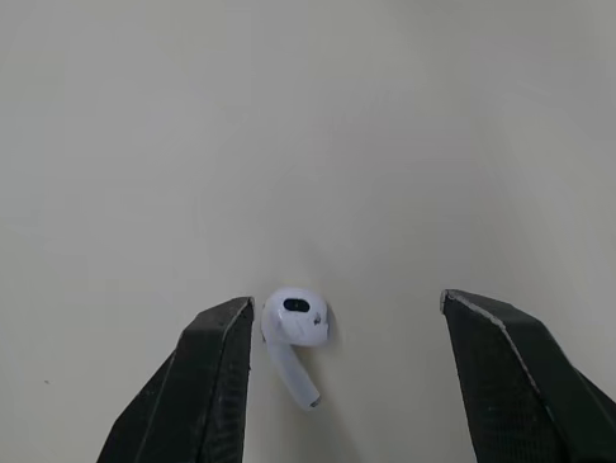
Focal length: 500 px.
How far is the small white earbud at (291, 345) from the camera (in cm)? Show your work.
True size: about 2.3 cm
Edge pixels: (285, 385), (301, 288)
Apparent size = sqrt((301 - 285)^2 + (385 - 288)^2) = 98 px
Depth = focal length * true size / apparent size = 500 * 2.3 / 98 = 11.7 cm
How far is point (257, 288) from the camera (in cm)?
12.2
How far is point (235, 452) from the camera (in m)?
0.075
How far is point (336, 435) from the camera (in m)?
0.120
